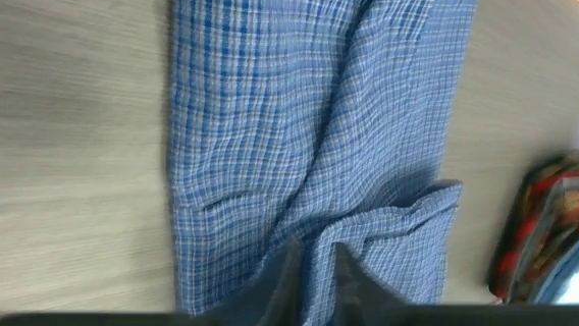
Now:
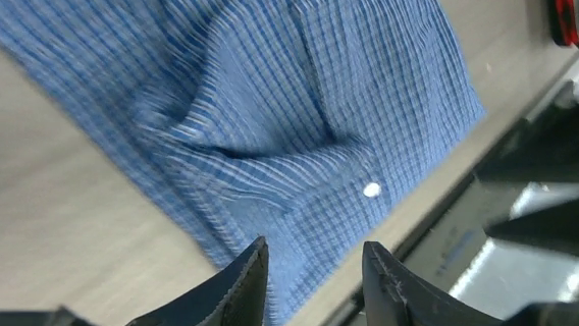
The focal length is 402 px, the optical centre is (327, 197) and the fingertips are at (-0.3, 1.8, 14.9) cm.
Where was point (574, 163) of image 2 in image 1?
out of view
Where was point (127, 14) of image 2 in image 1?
[260, 201]
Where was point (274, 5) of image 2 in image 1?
[361, 235]
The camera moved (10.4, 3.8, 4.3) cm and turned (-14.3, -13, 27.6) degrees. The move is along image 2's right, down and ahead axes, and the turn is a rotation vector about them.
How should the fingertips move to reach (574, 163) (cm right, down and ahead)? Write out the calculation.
Same point in image 1: out of view, so can't triangulate
Depth ≈ 17.2 cm
Right of the camera = (x - centre x) · depth / focal length = (574 - 327) · 17.2 / 402 = 10.6 cm
Down from the camera = (y - centre y) · depth / focal length = (163 - 197) · 17.2 / 402 = -1.5 cm
From the fingertips = (right, down, depth) - fingertips = (10.6, -1.5, 17.2) - (-0.3, 1.8, 14.9) = (10.9, -3.3, 2.3) cm
Is that point where the fingertips would close? no
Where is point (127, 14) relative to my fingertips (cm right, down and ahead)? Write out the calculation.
Same point in image 1: (260, 201)
Lens distortion: small
Corrected for the turn = (260, 201) rotated by (14.3, 13, -27.6) degrees = (334, 112)
Shift in x = 334 - 127 = 207 px
Pixels from centre = 334 - 327 = 7 px
Depth = (focal length · move right - pixels from centre · move ahead) / shift = (402 · 10.4 - 7 · 4.3) / 207 = (4180.8 - 30.1) / 207 = 4150.7 / 207 = 20.1 cm
Right of the camera ≈ -10.2 cm
Down from the camera ≈ -9.3 cm
From the fingertips = (right, down, depth) - fingertips = (-10.2, -9.3, 20.1) - (-0.3, 1.8, 14.9) = (-9.9, -11.1, 5.2) cm
Is that point where the fingertips would close? no
